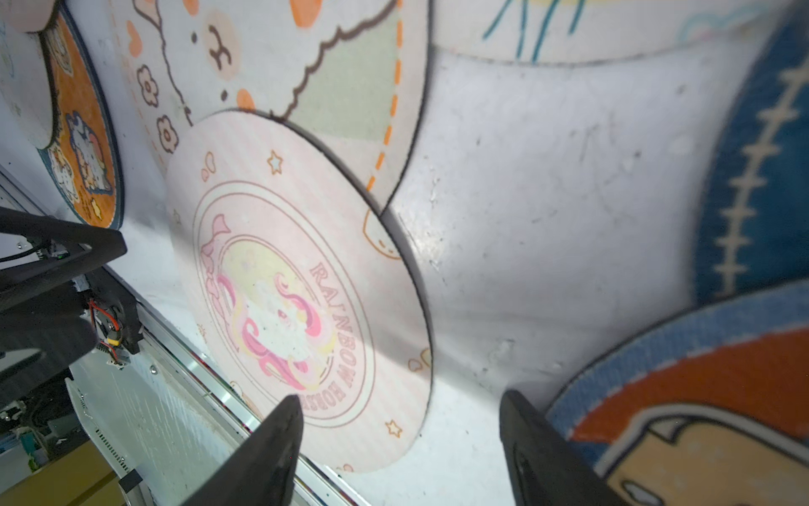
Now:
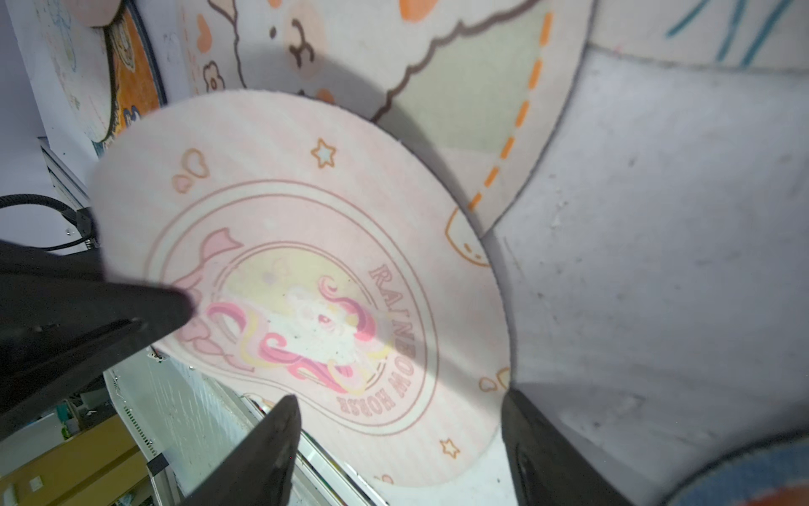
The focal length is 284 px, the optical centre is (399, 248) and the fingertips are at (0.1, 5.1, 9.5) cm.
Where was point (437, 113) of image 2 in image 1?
[333, 108]
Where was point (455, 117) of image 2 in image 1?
[346, 111]
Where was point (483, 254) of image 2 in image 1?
[393, 247]
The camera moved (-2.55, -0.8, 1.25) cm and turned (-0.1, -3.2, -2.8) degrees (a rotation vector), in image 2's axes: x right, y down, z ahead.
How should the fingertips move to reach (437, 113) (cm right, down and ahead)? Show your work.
In image 1: (333, 108)
Lens distortion: small
With the camera's turn undone = (333, 108) rotated by (0.1, 3.2, 2.8) degrees = (356, 106)
Parallax in x = 356 - 437 = -81 px
Pixels from centre = 356 - 399 = -43 px
Depth = (focal length * move right - pixels from centre * move ahead) / parallax = (284 * (-2.55) - (-43) * 1.25) / (-81) = (-724.2 - (-53.75)) / (-81) = -670.45 / (-81) = 8.3 cm
Right of the camera ~ 1.1 cm
Down from the camera ~ -3.7 cm
Offset = (right, down, depth) - fingertips = (1.1, -3.7, 8.3) - (0.1, 5.1, 9.5) = (1.0, -8.8, -1.2) cm
Would the fingertips close on that exact spot? no
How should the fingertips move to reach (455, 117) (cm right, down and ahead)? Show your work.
In image 1: (346, 111)
Lens distortion: small
With the camera's turn undone = (346, 111) rotated by (0.1, 3.2, 2.8) degrees = (369, 109)
Parallax in x = 369 - 455 = -86 px
Pixels from centre = 369 - 399 = -30 px
Depth = (focal length * move right - pixels from centre * move ahead) / parallax = (284 * (-2.55) - (-30) * 1.25) / (-86) = (-724.2 - (-37.5)) / (-86) = -686.7 / (-86) = 8.0 cm
Right of the camera ~ 1.6 cm
Down from the camera ~ -3.4 cm
Offset = (right, down, depth) - fingertips = (1.6, -3.4, 8.0) - (0.1, 5.1, 9.5) = (1.5, -8.5, -1.5) cm
Would the fingertips close on that exact spot? no
